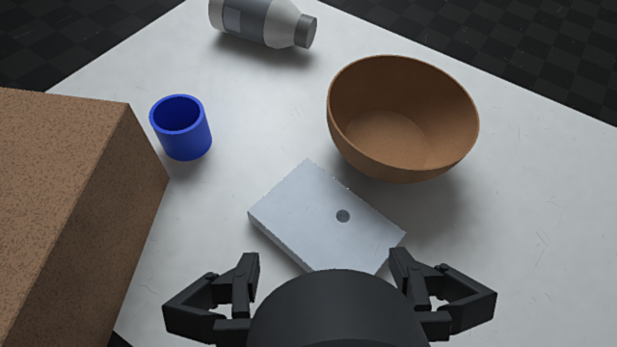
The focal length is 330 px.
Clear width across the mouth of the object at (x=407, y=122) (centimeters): 11
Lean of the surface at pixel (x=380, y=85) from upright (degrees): 26
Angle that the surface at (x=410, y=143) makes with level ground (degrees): 0
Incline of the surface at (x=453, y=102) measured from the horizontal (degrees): 79
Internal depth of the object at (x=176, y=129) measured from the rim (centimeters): 3
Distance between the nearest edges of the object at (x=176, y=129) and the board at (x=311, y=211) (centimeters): 7
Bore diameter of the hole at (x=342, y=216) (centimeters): 1
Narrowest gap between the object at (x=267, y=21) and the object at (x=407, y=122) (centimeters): 7
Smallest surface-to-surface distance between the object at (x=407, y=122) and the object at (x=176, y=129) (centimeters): 9
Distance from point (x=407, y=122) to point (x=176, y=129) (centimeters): 20
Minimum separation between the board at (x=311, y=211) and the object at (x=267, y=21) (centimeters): 13
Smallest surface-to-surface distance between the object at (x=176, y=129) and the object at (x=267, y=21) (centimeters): 11
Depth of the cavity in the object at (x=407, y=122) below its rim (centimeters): 4
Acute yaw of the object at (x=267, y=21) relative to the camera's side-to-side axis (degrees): 21
